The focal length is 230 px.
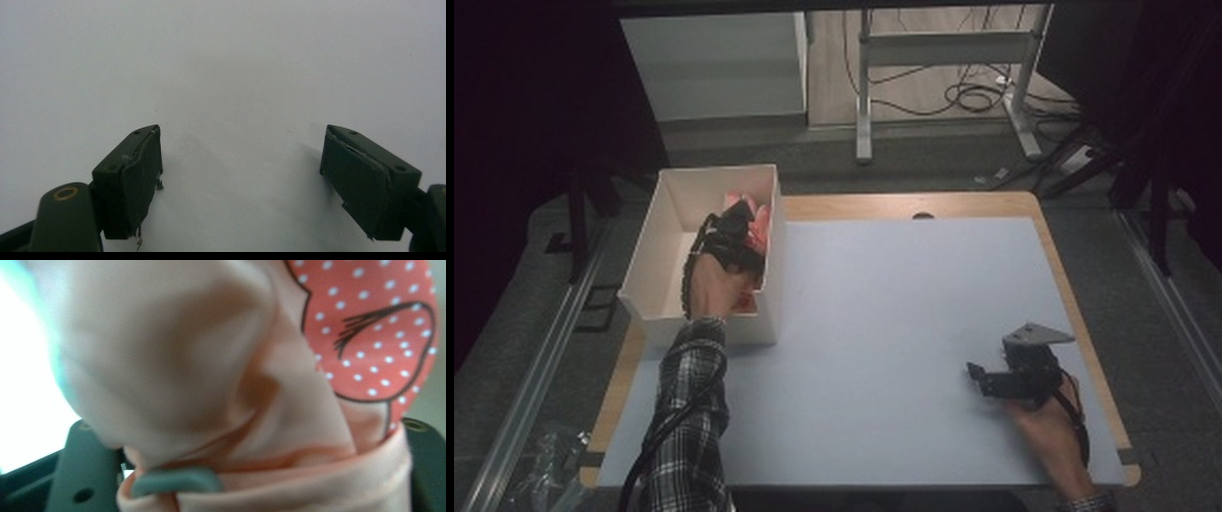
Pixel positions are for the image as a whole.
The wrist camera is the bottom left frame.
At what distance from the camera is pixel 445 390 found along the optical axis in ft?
0.445

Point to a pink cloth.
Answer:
(200, 365)
